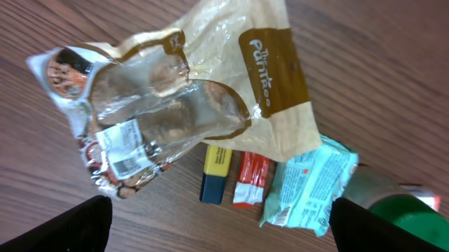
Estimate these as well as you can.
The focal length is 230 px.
> Seen from behind a backlit sign showing this photo, does the white barcode label at (121, 142) appear to the right or left of the teal packet at (312, 178)?
right
> After trading the spots of the yellow highlighter at (219, 155) and the green-lidded can at (373, 191), which way would the green-lidded can at (373, 191) have moved in the picture, left or right?
left
> After a horizontal mirror of the image, is the green-lidded can at (373, 191) found to the left or right of the yellow highlighter at (219, 155)?
left
> Knock the teal packet at (312, 178) into the white barcode label at (121, 142): which way does the white barcode label at (121, 142) go on camera, left or right?
left
